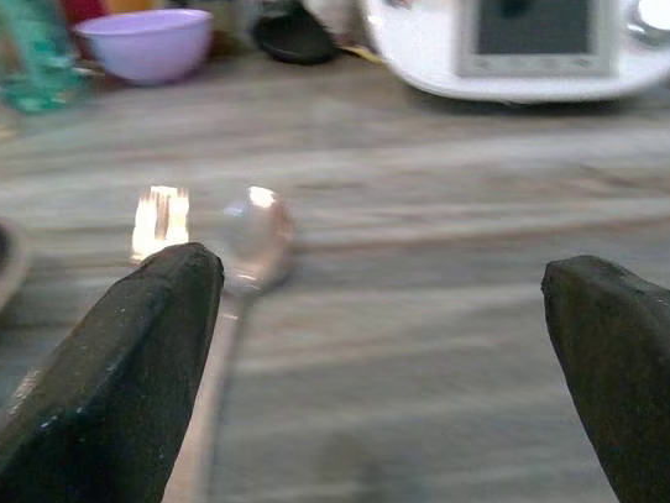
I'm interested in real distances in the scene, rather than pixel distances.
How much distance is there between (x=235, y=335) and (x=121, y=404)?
15.4cm

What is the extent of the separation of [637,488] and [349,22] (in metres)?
0.628

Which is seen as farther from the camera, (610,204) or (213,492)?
(610,204)

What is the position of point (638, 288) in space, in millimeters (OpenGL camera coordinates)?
(48, -6, -78)

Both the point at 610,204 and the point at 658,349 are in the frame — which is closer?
the point at 658,349

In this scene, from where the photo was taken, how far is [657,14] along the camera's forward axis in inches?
14.29

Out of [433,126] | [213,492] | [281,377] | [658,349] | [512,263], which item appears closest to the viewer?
[658,349]

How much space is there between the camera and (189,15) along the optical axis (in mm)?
576

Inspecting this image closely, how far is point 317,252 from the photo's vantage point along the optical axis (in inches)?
10.24

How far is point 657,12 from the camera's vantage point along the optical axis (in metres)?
0.363

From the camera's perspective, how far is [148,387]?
0.225 ft

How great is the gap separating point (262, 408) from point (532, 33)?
1.148ft

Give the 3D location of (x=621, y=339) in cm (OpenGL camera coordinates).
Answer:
(4.3, -1.3, -7.5)

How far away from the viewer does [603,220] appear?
0.263 m

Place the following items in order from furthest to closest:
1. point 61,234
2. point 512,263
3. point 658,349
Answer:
point 61,234 → point 512,263 → point 658,349

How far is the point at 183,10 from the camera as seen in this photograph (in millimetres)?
595

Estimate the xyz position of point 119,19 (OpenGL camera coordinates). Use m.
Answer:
(-0.255, 0.275, -0.593)

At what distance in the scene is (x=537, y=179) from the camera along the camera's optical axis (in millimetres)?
306

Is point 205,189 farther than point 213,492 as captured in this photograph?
Yes

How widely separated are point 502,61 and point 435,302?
0.251 metres

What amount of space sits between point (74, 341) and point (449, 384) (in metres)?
0.144

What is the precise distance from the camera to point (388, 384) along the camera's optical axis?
186mm

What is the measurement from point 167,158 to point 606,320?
356 mm
